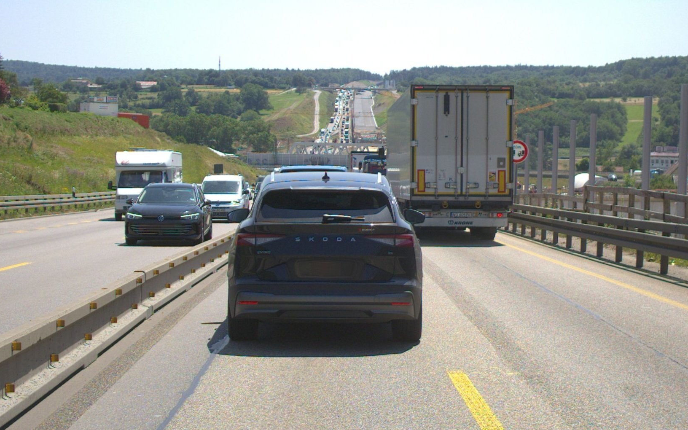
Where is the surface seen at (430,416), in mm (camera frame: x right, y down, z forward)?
(563, 1302, 9399)

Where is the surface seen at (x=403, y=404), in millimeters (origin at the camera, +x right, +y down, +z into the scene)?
(408, 1294, 9911)

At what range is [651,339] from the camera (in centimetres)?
1435

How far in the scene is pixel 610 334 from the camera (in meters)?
14.8

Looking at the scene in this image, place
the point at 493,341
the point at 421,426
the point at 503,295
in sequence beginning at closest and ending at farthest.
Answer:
the point at 421,426
the point at 493,341
the point at 503,295

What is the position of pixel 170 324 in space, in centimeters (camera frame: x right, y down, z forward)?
(-182, 114, 1519)

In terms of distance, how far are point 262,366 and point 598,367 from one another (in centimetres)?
282

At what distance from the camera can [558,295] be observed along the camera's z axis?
19.6 m

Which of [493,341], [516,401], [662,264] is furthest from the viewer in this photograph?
[662,264]

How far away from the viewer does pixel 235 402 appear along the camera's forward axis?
10012 mm

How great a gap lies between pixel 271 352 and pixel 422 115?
76.8 ft

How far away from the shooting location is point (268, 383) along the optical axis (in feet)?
35.7

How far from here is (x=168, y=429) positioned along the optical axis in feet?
29.6

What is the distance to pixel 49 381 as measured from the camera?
995cm

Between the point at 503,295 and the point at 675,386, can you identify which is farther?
the point at 503,295

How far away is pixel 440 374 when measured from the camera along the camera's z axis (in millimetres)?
11374

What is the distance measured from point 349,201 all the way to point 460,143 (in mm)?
23536

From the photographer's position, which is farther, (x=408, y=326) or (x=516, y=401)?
(x=408, y=326)

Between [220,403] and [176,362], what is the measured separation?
7.22 feet

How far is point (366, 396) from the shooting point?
406 inches

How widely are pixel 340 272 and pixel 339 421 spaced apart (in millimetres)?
3377

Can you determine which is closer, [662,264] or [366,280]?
[366,280]

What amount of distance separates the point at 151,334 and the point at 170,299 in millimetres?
2493
